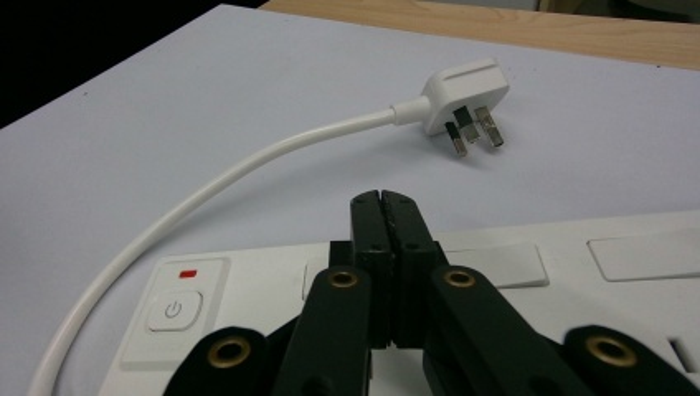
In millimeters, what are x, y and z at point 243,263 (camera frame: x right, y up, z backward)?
(-37, -23, -126)

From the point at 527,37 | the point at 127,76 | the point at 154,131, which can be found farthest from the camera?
the point at 127,76

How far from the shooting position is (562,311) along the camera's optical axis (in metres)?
0.095

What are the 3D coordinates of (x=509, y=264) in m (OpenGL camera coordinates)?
(0.047, -0.019, -0.105)

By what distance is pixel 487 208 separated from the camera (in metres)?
0.152

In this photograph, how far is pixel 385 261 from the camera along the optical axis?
0.076 metres

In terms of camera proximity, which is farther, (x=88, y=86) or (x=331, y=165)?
(x=88, y=86)

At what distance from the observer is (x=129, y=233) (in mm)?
186

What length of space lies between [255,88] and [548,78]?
7.54 inches

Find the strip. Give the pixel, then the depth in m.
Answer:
(248,289), 0.119 m

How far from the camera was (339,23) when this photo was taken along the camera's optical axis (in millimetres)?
306

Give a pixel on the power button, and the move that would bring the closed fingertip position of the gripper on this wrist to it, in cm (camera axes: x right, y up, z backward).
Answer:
(174, 312), offset (-6.6, -2.9, -0.5)

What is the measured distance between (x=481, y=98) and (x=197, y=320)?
14.5 cm

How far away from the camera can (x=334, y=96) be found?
233mm

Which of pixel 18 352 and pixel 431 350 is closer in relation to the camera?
pixel 431 350

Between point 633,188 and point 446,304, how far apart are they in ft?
0.425

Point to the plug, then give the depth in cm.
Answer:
(464, 91), 15.6 cm

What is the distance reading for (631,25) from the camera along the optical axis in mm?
253

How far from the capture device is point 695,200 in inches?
5.32

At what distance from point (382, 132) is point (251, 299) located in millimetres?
119
